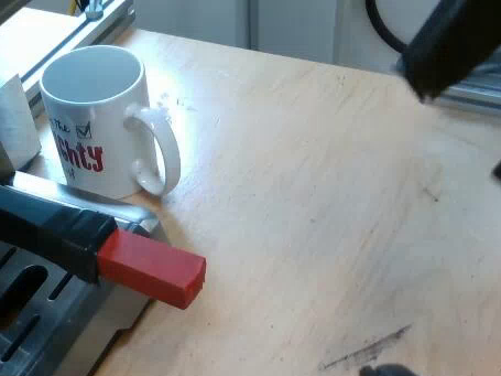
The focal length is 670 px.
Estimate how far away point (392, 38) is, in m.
1.403
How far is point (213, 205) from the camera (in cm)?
53.7
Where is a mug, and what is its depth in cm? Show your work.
Position in the image: (96, 118)
Opposite edges: (86, 47), (131, 194)
Size in pixels = sqrt((131 - 86)^2 + (194 - 47)^2) = 154 px
True size: about 12.1 cm
Depth = focal length * true size / size in pixels = 670 * 12.1 / 154 = 52.6 cm
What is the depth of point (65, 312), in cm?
40.2
